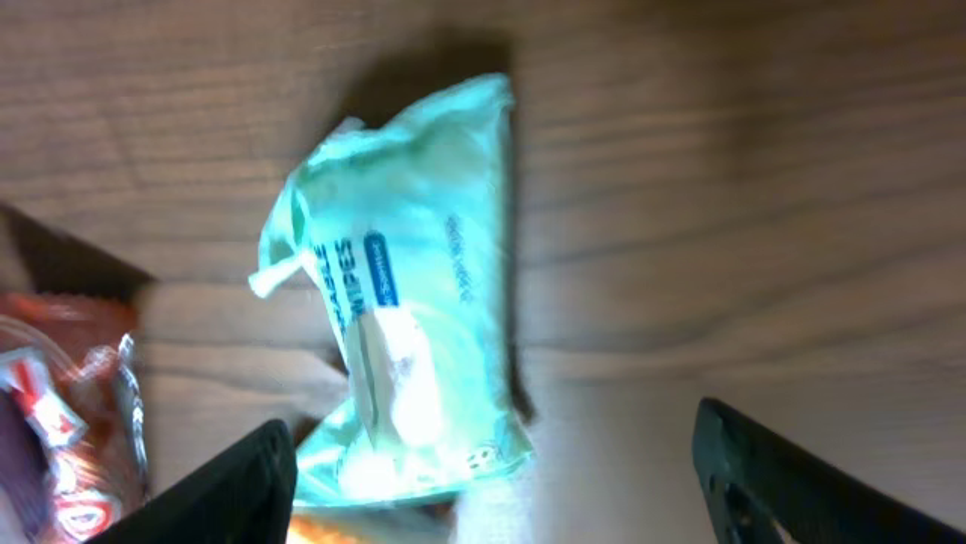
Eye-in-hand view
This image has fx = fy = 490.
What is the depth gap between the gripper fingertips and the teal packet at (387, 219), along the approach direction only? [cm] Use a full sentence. Measured along the approach axis, the fingertips are short of the teal packet at (387, 219) by 3.2 cm.
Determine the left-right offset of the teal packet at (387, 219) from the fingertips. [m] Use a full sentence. The side offset from the fingertips to the teal packet at (387, 219) works out to 0.020 m left.
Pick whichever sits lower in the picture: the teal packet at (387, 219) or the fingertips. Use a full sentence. In the picture, the fingertips appear lower than the teal packet at (387, 219).
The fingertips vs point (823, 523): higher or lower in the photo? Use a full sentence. In the photo, the fingertips appear higher than point (823, 523).
